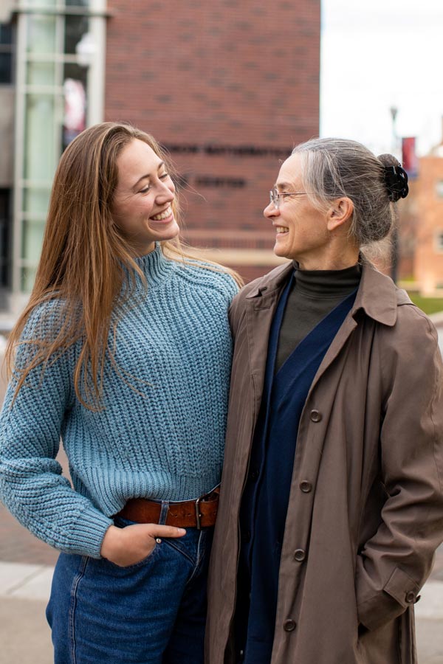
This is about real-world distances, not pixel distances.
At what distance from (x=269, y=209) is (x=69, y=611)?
4.07 feet

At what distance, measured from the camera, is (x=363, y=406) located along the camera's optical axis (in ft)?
6.89

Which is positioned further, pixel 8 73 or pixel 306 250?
pixel 8 73

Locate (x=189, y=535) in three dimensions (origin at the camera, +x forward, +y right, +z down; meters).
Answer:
(2.31, -0.09, 0.57)

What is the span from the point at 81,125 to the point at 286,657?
1932cm

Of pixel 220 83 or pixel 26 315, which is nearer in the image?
pixel 26 315

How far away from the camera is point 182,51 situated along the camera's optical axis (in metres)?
19.6

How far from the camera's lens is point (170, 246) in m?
2.63

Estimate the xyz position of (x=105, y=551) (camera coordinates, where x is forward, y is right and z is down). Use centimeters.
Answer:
(217, -30, 58)

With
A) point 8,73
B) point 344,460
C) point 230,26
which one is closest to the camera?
point 344,460

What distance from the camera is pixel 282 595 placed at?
2.14m

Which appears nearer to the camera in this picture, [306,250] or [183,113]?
[306,250]

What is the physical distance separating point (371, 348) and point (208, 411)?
0.50m

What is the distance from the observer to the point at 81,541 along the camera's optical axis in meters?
2.16

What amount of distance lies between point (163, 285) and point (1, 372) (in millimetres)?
561

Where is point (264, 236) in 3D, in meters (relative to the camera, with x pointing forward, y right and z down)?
(19.81, 1.03, -2.29)

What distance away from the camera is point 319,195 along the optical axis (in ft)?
7.32

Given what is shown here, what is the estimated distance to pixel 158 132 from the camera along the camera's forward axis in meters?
19.8

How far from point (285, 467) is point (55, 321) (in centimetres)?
73

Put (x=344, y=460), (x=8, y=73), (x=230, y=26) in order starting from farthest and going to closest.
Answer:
(x=8, y=73)
(x=230, y=26)
(x=344, y=460)

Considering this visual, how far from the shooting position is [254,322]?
2.35 metres

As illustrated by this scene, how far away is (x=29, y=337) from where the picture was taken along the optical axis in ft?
7.35

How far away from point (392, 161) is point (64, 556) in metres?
1.44
